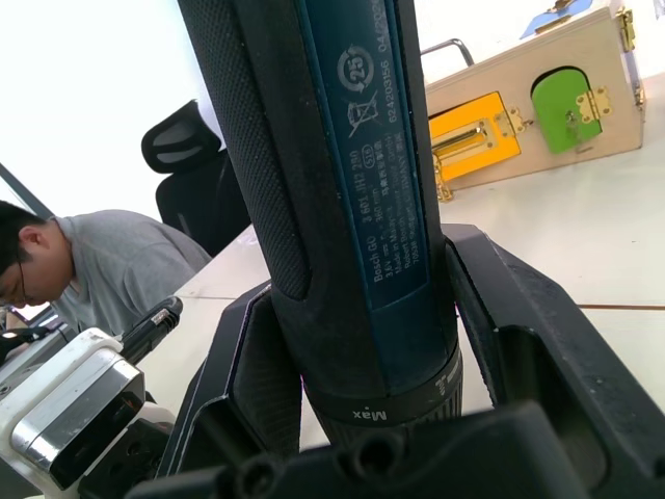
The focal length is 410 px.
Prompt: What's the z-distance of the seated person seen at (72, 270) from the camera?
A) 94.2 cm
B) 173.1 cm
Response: A

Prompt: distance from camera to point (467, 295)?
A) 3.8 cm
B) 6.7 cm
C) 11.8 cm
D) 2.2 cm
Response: B

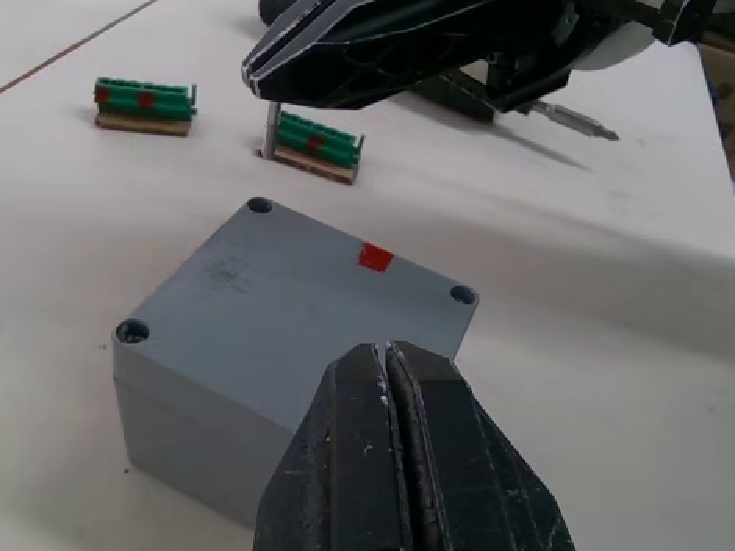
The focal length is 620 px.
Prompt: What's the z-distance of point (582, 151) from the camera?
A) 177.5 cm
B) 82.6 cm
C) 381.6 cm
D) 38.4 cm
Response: D

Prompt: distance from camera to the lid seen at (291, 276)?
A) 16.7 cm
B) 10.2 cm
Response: A

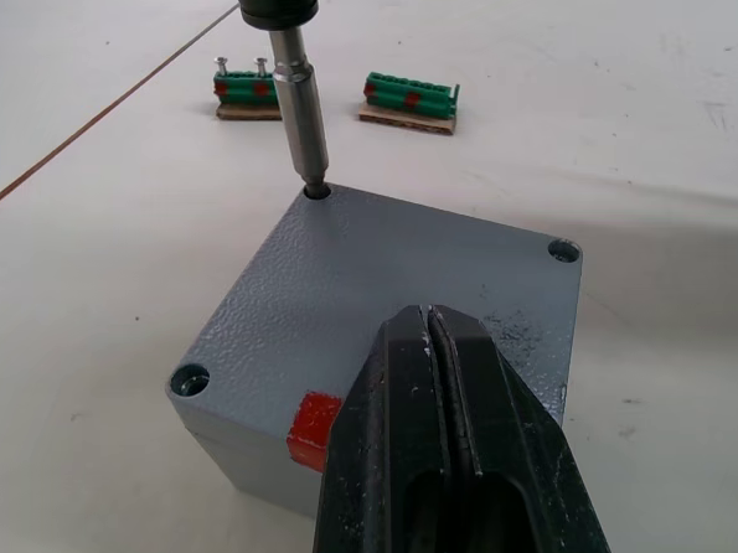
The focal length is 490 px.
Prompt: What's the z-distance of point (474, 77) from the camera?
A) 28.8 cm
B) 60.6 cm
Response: A

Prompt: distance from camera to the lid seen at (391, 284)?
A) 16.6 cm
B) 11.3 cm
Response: B

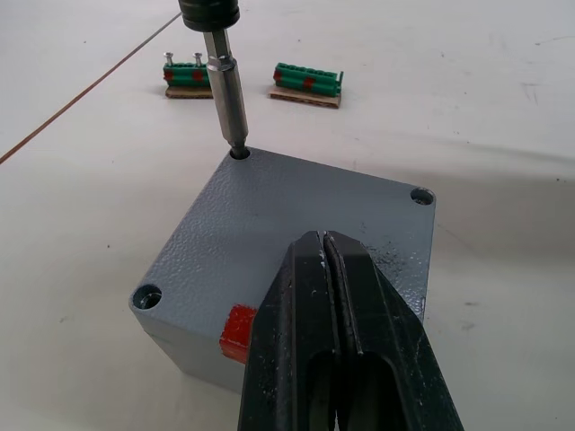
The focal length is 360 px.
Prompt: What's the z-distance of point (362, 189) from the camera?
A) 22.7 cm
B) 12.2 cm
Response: B

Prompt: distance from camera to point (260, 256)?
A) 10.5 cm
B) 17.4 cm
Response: A

